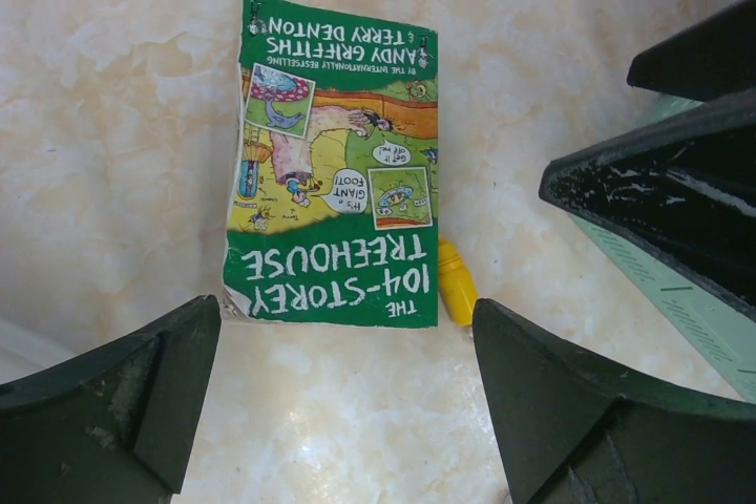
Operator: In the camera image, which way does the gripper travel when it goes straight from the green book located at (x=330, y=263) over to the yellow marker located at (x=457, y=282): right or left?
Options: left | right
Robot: right
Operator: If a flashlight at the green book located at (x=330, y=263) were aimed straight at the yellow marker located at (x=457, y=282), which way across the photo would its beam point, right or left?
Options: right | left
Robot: right
